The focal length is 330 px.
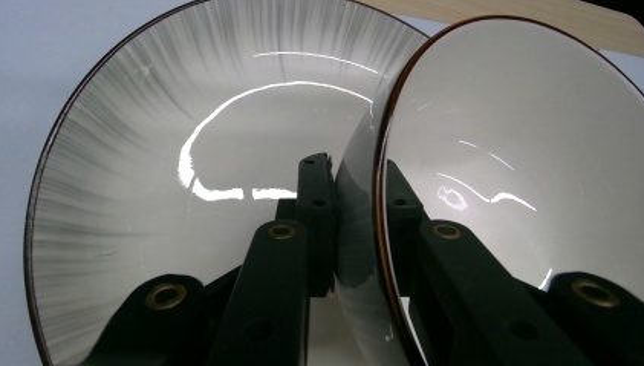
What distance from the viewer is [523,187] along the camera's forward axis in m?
0.13

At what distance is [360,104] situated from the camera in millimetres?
156

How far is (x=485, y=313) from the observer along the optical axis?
0.162 feet

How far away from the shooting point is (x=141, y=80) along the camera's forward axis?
0.11 meters

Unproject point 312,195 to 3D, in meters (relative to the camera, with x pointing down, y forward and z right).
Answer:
(0.003, 0.083, -0.002)

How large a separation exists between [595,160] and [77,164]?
0.524ft

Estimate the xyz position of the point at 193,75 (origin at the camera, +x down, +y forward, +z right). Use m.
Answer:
(-0.040, 0.123, -0.048)

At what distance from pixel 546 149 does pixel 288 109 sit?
10.1 cm

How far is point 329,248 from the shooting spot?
77 mm

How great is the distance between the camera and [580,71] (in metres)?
0.10

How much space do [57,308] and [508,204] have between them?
15.3cm

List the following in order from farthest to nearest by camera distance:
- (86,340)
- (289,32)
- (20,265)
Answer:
(289,32) → (20,265) → (86,340)

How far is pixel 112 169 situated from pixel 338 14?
0.11 metres

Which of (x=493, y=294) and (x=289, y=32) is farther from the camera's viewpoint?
(x=289, y=32)

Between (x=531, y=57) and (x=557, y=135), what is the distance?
33mm

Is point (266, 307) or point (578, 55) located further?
point (578, 55)

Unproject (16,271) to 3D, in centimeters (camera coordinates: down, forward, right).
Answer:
(2.6, 9.8, -9.0)

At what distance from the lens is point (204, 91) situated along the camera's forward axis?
0.13 m

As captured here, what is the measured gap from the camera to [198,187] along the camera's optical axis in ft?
0.39

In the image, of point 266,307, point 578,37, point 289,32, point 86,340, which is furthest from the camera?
point 578,37

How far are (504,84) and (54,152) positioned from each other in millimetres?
133

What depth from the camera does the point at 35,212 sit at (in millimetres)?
78
